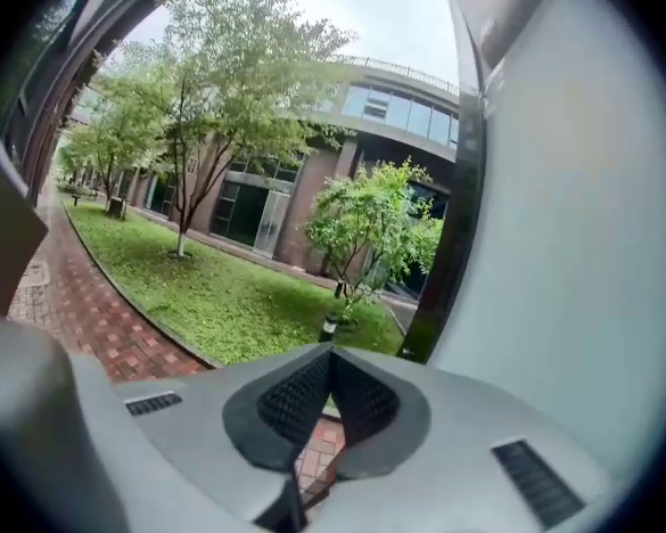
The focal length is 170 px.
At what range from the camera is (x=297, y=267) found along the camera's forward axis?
20.440 ft

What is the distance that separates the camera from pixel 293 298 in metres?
3.294

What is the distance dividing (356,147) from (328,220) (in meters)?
4.778

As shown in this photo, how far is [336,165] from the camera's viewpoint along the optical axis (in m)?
5.610

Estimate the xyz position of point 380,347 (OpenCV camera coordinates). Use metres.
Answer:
(0.727, 1.242, 2.429)

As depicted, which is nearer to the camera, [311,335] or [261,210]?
[311,335]

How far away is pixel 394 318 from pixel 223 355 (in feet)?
11.889

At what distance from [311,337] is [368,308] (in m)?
2.301

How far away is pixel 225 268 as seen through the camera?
359.5 cm

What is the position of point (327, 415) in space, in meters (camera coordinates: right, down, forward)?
(-0.039, 1.178, 1.116)

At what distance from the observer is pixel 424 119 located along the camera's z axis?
4.881m

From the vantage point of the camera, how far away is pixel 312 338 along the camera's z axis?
218.2cm

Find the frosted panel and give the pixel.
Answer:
[576, 255]

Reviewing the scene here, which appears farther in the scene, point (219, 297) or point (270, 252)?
point (270, 252)

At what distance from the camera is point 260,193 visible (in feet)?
20.006

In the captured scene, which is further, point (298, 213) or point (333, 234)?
point (298, 213)

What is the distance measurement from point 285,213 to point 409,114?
630.1cm

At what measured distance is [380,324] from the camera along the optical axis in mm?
3390
